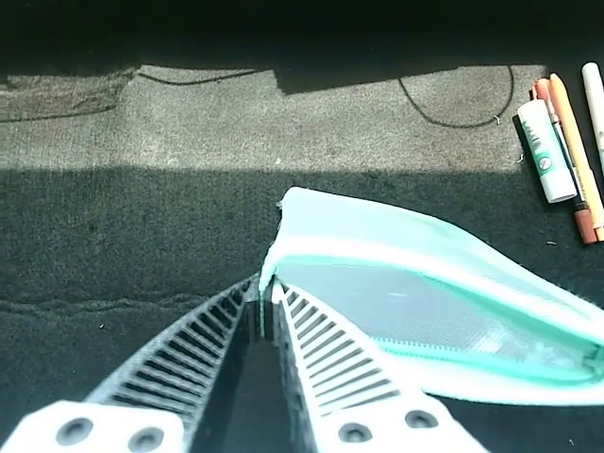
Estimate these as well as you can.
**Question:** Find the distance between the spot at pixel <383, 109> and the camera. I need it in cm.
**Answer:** The depth is 32.5 cm.

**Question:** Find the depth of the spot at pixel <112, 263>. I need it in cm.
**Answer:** Its depth is about 31.0 cm.

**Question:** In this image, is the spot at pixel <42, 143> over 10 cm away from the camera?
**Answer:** yes

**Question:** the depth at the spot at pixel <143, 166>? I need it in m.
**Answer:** About 0.325 m from the camera.

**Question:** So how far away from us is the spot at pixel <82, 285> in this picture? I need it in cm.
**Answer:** I'd say 30.8 cm.

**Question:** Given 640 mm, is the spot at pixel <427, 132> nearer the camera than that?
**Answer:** yes

